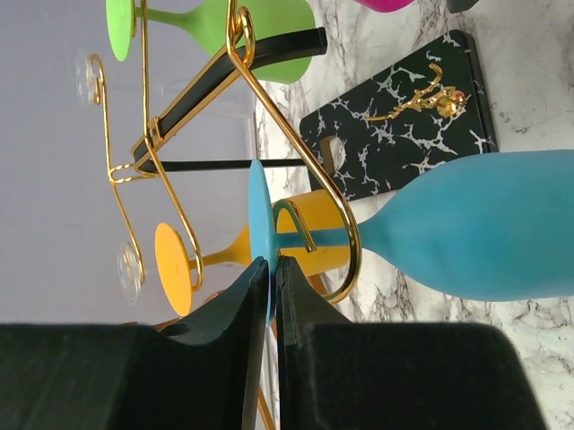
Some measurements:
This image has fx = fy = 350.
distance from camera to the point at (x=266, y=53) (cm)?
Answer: Depth: 17.2 centimetres.
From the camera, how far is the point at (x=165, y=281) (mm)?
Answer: That's 301 millimetres.
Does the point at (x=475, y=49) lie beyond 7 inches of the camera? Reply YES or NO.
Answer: YES.
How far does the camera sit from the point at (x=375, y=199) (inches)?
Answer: It's 18.3 inches away.
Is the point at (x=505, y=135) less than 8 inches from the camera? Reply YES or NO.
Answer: NO.
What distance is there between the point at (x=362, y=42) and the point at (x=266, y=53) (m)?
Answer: Around 0.329 metres.
